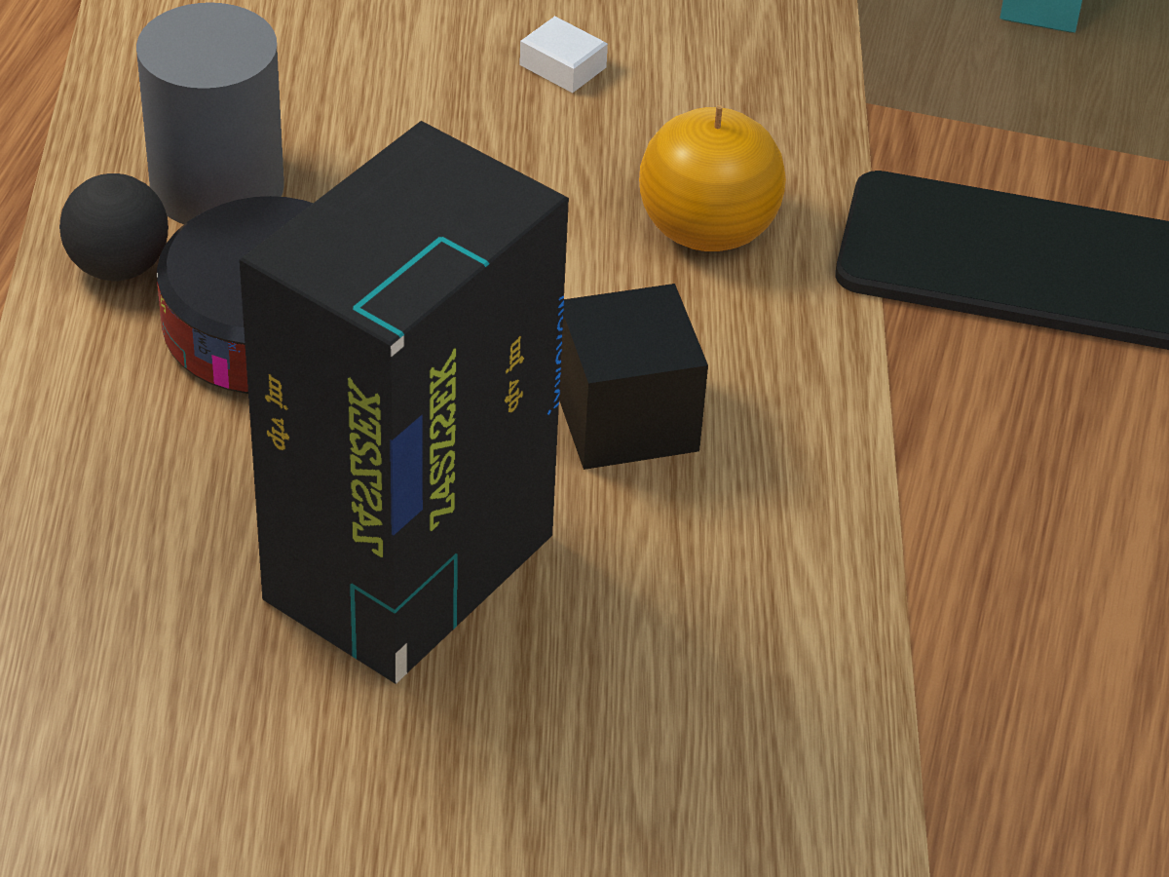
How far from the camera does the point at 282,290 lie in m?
0.85

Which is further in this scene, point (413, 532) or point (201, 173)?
point (201, 173)

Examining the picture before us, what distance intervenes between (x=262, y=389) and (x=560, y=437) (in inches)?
6.93

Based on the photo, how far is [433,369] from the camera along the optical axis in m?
0.86

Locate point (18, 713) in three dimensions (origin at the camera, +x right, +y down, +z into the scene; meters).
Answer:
(-0.195, 0.095, 0.929)

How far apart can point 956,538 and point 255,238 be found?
29.5cm

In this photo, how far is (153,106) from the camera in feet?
3.52

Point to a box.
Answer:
(405, 395)

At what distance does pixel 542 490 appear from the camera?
97.0cm

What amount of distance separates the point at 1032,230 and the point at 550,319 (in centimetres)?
28.9

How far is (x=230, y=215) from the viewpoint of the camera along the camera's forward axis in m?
1.06

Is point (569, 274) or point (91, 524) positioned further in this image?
point (569, 274)

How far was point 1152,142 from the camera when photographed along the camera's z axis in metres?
2.35

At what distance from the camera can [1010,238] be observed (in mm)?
1113

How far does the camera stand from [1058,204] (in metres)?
1.13

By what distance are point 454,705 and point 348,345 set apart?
16.0 cm

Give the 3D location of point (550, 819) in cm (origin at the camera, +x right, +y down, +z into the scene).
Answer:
(-1.1, 12.8, 90.7)

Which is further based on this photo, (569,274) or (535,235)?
(569,274)
